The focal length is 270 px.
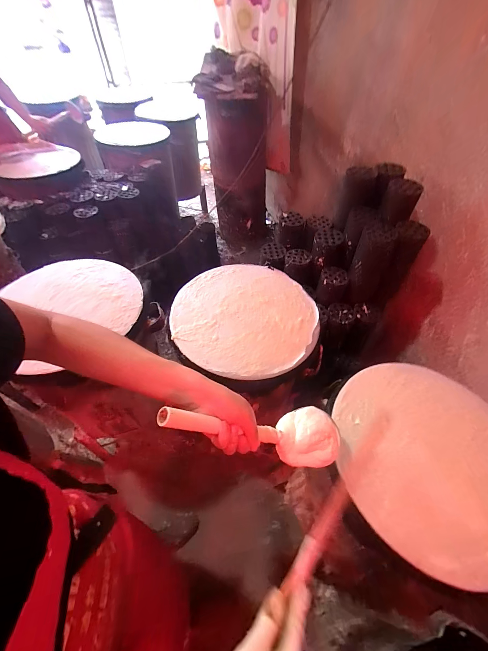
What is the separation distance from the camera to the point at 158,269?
1626 mm

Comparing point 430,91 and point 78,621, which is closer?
point 78,621

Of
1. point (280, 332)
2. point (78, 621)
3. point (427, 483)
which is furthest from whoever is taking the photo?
point (280, 332)

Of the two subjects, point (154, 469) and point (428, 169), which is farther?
point (154, 469)

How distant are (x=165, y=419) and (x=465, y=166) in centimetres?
118.0

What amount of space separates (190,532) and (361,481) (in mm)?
876

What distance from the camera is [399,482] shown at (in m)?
0.467

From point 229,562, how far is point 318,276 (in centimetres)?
114.4

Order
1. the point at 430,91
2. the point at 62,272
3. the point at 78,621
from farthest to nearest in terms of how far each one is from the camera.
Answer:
the point at 430,91
the point at 62,272
the point at 78,621

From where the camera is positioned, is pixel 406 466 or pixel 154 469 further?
pixel 154 469

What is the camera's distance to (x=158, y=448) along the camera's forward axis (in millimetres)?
1265

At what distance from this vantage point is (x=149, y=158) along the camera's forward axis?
1.365m

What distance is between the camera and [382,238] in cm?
83.0

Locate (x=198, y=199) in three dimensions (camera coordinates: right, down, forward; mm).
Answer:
(-386, -1060, 2238)

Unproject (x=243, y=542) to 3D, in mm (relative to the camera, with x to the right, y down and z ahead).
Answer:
(-1, 859, 1052)

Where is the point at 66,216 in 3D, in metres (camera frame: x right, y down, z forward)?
(-0.768, -0.471, 1.148)

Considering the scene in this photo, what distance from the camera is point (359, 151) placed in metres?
1.263

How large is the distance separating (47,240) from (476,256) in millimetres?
1650

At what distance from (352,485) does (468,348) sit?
0.803 m

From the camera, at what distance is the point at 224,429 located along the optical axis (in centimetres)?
33.5

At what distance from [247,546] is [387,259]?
1.181 m

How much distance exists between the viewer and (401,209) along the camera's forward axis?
840mm

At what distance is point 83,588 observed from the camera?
299 millimetres
